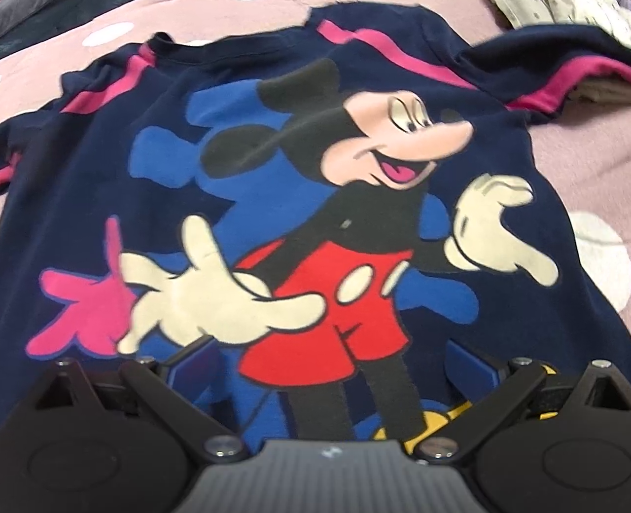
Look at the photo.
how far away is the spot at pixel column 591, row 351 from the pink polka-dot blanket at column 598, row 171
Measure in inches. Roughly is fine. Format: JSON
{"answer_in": 6}
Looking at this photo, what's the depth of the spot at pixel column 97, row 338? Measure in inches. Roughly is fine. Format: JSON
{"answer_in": 6}
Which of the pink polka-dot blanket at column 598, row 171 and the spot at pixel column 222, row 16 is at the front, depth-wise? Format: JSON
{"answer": "pink polka-dot blanket at column 598, row 171"}
